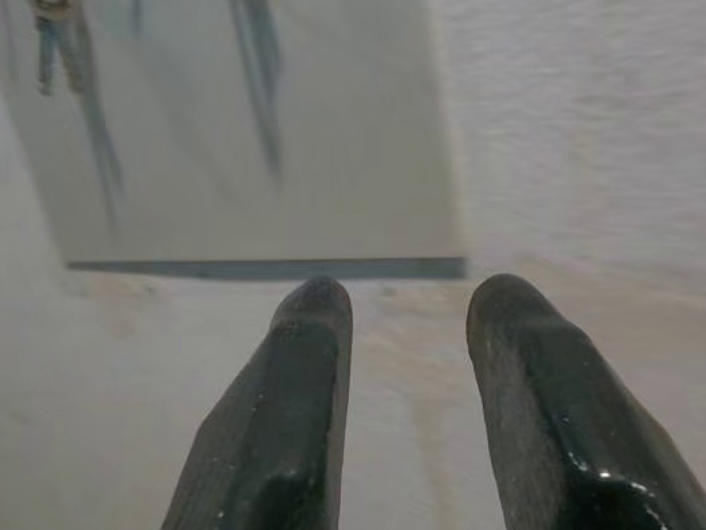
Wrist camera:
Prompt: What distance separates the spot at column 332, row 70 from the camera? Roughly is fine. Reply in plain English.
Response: Close to 0.20 m.

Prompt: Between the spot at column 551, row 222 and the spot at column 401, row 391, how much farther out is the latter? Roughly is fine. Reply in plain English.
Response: Looks like 0.06 m.

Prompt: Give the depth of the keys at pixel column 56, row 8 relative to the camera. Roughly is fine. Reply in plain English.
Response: Close to 0.26 m.

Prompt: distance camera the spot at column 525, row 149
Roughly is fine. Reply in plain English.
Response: 0.17 m.

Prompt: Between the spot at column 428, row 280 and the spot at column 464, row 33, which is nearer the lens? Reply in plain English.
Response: Looks like the spot at column 464, row 33.

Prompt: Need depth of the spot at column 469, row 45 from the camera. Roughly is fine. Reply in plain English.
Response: Close to 0.17 m.

